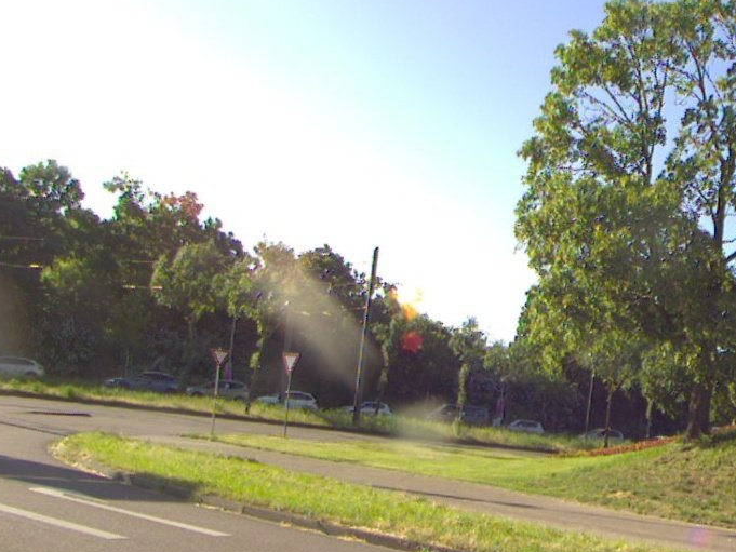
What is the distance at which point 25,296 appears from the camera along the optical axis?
73.6m

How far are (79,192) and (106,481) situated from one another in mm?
68039

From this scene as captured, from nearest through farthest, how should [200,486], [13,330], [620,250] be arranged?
[200,486], [620,250], [13,330]

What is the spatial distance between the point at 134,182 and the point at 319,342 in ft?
57.8

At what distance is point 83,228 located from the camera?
81.9 meters

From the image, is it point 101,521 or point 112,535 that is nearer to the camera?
point 112,535

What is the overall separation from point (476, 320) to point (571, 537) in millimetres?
40801

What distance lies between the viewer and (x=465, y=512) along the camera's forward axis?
16.7 meters

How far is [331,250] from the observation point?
81586 millimetres

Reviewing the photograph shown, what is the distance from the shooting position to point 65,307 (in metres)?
79.1

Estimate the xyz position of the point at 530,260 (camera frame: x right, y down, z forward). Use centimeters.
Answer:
(404, -39, 2655)

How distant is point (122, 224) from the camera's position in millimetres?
81887

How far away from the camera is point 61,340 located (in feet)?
251

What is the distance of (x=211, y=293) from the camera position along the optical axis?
6141cm

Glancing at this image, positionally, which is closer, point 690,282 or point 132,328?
point 690,282

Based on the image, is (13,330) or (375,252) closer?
(375,252)

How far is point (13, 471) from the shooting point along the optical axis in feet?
55.4

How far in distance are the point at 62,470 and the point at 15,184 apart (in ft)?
220

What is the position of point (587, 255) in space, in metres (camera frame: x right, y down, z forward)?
(4.40, -0.42, 21.31)

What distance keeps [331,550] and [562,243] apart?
1182 centimetres

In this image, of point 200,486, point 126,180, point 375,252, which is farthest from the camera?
point 126,180

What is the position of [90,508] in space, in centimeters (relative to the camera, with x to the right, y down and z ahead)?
(-331, 272, 1336)

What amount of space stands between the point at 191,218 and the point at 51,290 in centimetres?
1174
